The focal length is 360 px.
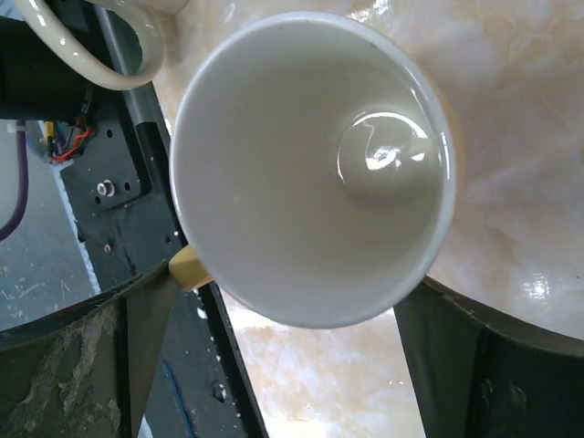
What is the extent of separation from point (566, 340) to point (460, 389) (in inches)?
1.11

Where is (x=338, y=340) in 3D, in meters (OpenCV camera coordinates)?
(0.028, 0.072, 0.216)

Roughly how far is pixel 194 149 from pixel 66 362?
0.06 m

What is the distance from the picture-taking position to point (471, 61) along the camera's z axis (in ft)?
0.50

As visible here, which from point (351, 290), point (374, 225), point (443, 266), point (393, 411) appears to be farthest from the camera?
point (393, 411)

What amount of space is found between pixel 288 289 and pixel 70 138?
0.26 m

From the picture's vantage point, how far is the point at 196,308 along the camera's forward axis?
0.882 feet

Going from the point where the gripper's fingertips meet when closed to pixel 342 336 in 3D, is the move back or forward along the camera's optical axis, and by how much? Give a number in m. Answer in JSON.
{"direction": "forward", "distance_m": 0.065}

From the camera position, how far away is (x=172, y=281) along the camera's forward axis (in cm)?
14.2

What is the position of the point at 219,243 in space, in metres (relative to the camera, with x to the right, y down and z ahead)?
(-0.023, 0.007, 0.112)

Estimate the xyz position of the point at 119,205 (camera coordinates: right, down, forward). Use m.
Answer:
(-0.134, -0.013, 0.278)

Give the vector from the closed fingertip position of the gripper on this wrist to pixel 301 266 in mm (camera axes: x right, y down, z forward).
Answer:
(7, -6, -32)

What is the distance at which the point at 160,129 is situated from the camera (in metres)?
0.26

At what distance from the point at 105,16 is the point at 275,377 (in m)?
0.28

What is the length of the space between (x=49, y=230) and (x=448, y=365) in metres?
0.37

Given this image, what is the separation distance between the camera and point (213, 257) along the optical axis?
10.8cm

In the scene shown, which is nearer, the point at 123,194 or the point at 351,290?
the point at 351,290

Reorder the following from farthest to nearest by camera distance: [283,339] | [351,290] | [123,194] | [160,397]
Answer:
[160,397]
[123,194]
[283,339]
[351,290]

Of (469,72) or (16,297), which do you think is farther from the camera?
(16,297)

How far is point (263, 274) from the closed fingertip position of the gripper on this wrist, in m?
0.04

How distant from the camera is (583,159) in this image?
5.52 inches

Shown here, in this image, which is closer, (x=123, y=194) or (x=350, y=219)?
(x=350, y=219)

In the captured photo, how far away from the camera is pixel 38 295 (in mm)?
383

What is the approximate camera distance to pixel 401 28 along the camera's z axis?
162 millimetres

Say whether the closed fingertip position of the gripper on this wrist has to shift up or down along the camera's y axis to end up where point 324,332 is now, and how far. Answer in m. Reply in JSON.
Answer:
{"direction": "down", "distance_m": 0.048}

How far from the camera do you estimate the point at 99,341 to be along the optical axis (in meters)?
0.09

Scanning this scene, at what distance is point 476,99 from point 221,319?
214 millimetres
